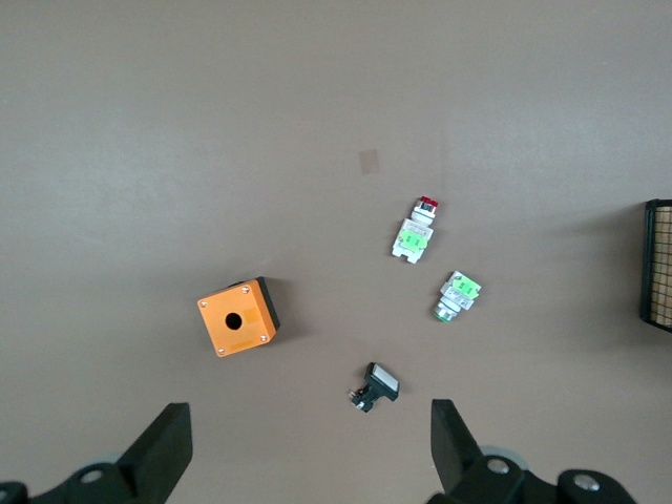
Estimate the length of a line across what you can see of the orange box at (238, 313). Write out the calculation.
True size ≈ 7.9 cm
Endpoints: (229, 287), (250, 347)
Apparent size = √((250 - 229)² + (347 - 287)²) = 64 px
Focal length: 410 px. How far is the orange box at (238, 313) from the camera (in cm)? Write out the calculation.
Depth = focal length · true size / apparent size = 410 · 7.9 / 64 = 50.6 cm
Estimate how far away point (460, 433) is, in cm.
12.3
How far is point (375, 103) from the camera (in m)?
0.516
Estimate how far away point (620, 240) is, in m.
0.519
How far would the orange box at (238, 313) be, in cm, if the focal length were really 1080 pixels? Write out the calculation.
Depth = focal length · true size / apparent size = 1080 · 7.9 / 64 = 133.3 cm
